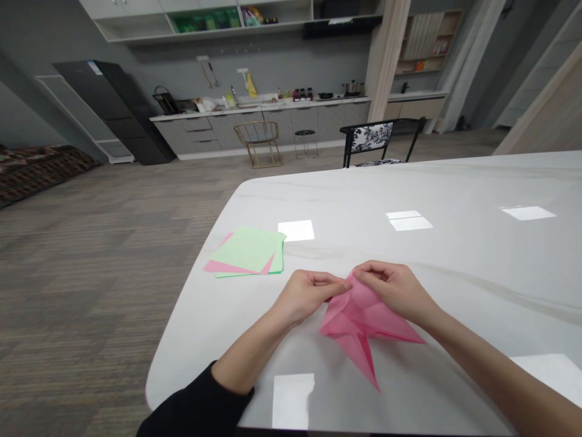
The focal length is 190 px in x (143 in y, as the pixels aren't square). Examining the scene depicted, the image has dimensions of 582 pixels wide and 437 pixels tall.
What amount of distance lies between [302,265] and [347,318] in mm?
151

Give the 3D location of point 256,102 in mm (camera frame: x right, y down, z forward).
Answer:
(-540, -2423, 3114)

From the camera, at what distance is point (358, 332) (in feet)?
0.872

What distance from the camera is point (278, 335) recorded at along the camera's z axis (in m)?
0.234

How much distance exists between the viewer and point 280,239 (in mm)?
488

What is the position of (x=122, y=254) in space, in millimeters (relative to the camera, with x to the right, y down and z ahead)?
(-1332, 382, 1598)

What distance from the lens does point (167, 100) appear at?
307.1cm

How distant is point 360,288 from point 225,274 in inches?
11.15

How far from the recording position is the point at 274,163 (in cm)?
295.8

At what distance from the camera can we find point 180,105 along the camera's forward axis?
3222mm

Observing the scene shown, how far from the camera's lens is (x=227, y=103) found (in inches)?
125.93

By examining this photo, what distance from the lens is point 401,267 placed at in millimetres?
261

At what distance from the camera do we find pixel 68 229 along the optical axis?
79.33 inches

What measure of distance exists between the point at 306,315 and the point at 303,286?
0.150 ft

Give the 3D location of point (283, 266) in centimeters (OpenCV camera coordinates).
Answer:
(-1.6, 13.9, 42.2)
